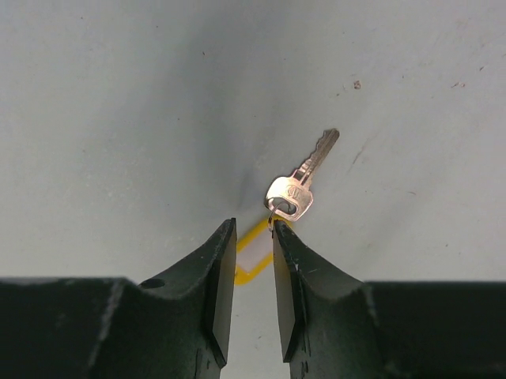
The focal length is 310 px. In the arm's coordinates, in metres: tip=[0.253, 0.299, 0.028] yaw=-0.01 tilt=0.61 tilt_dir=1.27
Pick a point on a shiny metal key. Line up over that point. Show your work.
Shiny metal key: at (295, 193)
Where the gripper would land: (248, 213)
Offset right in the picture ≈ 0.025 m
Offset up in the picture ≈ 0.010 m
Picture right, in the arm's axes = (cos(yaw), sin(yaw)) = (cos(-0.01), sin(-0.01)) = (1.000, -0.010)
Picture up, in the arm's axes = (-sin(yaw), cos(yaw)) = (0.010, 1.000)
Move = offset right × picture right + offset up × picture up = 0.025 × (1.000, -0.010) + 0.010 × (0.010, 1.000) = (0.025, 0.010) m
Target = tip + move = (0.253, 0.299) + (0.025, 0.010) = (0.278, 0.309) m
Distance to move = √(0.025² + 0.010²) = 0.027 m
Lined up before moving (within 0.02 m)? 0.027 ≥ 0.02, so no
